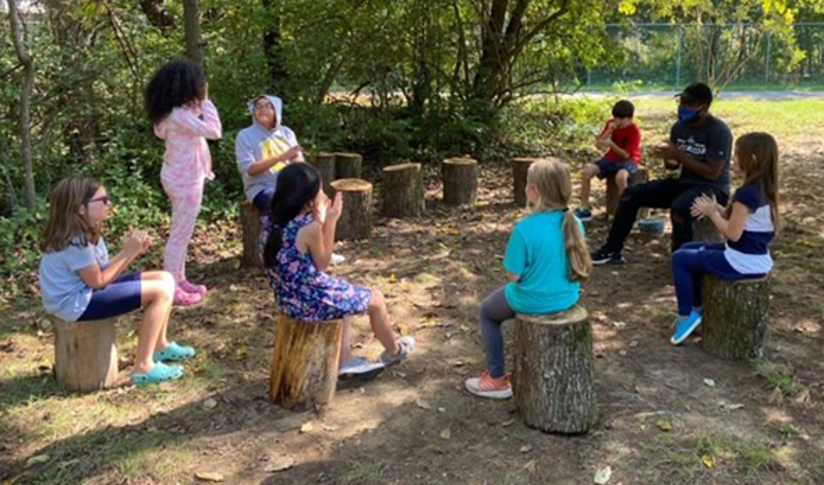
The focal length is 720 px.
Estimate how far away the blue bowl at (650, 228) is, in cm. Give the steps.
Edges: (638, 226), (665, 226)
Physical size: about 27.3 cm
Size in pixels = 665 - 638 = 27 px
Depth = focal length * physical size / size in pixels = 720 * 27.3 / 27 = 728.0 cm
